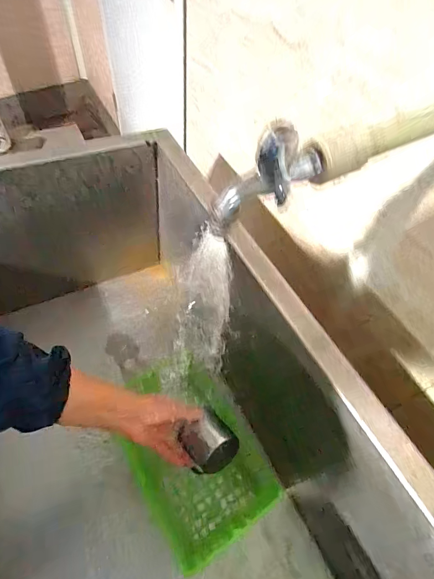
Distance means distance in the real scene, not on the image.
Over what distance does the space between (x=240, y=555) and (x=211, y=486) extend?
125 millimetres

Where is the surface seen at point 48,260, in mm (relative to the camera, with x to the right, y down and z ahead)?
(-393, -68, 795)

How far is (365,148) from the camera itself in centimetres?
26.3

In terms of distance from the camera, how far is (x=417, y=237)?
1.624 feet

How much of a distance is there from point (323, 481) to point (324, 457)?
0.044 metres

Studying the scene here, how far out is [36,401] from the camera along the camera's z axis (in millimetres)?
382

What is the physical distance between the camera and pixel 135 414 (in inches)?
17.73

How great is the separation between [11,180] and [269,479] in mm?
763

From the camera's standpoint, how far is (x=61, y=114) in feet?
6.908

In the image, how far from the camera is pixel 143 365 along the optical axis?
0.824 meters

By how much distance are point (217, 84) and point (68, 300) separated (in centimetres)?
67.5

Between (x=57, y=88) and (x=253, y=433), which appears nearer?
(x=253, y=433)

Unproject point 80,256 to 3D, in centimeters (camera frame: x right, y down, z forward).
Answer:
(-33.4, -8.2, 83.3)

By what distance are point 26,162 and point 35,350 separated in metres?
0.407

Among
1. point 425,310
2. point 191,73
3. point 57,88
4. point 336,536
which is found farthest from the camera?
point 57,88

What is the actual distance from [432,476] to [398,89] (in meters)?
0.508

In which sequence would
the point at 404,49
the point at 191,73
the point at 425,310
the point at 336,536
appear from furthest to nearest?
the point at 191,73 → the point at 336,536 → the point at 425,310 → the point at 404,49

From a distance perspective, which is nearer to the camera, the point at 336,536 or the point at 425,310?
the point at 425,310

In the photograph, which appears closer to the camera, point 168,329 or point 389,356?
point 389,356

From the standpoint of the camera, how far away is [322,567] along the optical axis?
0.617 meters

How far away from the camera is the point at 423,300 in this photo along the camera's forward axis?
534 millimetres

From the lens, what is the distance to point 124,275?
36.92 inches

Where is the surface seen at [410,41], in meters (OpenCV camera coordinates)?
(0.251, -0.322, 0.441)
